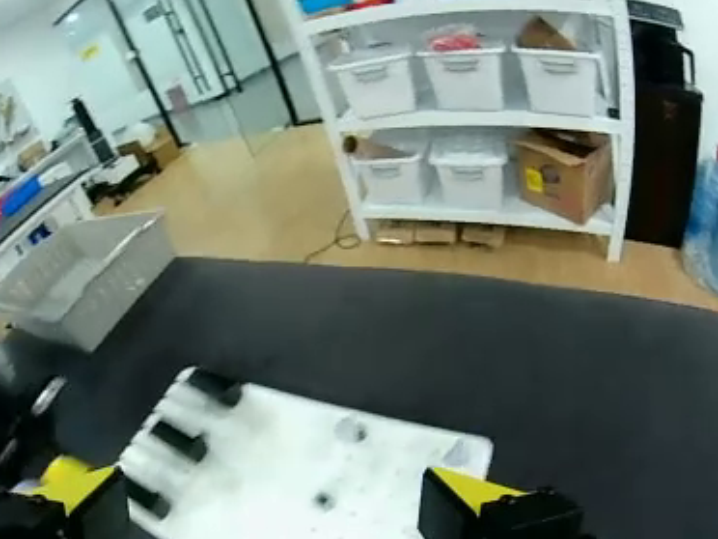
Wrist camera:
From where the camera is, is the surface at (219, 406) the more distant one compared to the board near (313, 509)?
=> yes
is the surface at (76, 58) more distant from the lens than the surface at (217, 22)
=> yes
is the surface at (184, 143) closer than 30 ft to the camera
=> yes
